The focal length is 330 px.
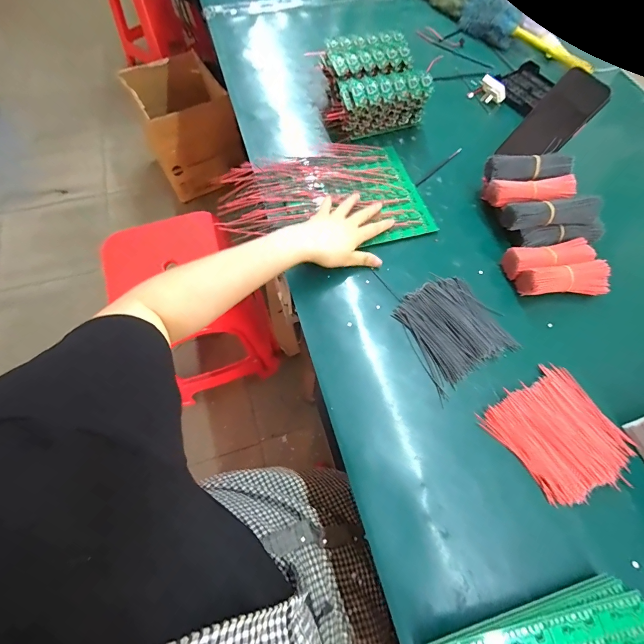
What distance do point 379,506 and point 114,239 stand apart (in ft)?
2.593

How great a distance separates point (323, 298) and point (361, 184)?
0.220 metres

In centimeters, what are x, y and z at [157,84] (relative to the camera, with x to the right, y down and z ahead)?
(-61.3, -88.3, 124.2)

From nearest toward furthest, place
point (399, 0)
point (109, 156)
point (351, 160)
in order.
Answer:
point (351, 160) < point (399, 0) < point (109, 156)

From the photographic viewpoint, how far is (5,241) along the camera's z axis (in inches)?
48.83

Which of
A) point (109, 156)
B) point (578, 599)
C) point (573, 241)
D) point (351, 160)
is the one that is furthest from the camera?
point (109, 156)

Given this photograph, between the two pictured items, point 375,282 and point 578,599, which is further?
point 375,282

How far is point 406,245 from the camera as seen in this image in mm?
492

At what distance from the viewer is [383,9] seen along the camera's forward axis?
2.582 ft

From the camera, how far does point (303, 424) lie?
1027 millimetres

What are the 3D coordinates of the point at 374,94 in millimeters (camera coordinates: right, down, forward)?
(82, -355, 520)

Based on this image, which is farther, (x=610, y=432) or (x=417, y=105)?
(x=417, y=105)

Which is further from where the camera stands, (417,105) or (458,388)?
(417,105)

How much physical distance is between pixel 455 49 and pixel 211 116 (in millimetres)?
831

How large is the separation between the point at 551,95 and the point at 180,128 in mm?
1117

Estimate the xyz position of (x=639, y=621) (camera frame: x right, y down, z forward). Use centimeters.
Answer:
(27.8, 26.2, 29.2)

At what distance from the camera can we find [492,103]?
64.0 centimetres

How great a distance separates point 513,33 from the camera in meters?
0.702

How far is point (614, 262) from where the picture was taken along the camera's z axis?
0.819 m

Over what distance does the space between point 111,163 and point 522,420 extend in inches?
65.80

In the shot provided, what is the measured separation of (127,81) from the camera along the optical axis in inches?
46.38

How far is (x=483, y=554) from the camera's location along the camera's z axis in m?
0.343

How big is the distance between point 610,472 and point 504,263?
0.275 metres
